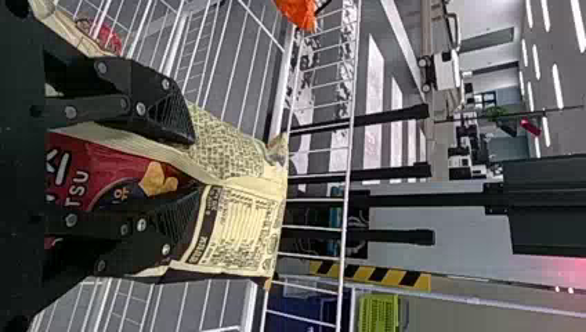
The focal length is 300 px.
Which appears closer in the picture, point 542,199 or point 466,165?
point 542,199

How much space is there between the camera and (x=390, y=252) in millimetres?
1918

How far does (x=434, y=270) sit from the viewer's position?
174.2 centimetres

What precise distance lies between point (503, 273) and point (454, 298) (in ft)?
1.335

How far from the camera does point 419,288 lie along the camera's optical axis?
1.685m

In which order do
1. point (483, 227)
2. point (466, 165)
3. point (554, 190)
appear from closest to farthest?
point (554, 190) → point (483, 227) → point (466, 165)

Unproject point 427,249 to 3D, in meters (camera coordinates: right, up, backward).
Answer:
(0.786, -0.513, -1.803)

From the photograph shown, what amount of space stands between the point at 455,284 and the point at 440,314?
18.8cm

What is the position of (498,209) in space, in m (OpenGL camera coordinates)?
(0.673, -0.150, -0.998)

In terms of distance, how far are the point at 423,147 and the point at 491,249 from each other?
491.1cm

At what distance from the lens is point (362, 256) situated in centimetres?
200.7

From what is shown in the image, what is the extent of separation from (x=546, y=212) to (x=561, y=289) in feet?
2.681

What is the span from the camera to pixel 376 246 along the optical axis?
1977 mm

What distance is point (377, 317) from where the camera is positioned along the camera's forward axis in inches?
59.49

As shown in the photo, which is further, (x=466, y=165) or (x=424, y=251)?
(x=466, y=165)

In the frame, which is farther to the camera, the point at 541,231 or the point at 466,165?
the point at 466,165

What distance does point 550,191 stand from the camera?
922 mm

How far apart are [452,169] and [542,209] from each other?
27.050 feet

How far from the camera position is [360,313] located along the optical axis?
156.1 cm

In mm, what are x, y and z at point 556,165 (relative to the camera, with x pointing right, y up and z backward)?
(854, -2, -981)

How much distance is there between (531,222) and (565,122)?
6.777 m

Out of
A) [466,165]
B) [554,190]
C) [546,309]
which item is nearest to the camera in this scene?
[554,190]

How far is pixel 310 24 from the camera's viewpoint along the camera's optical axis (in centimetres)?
35.5
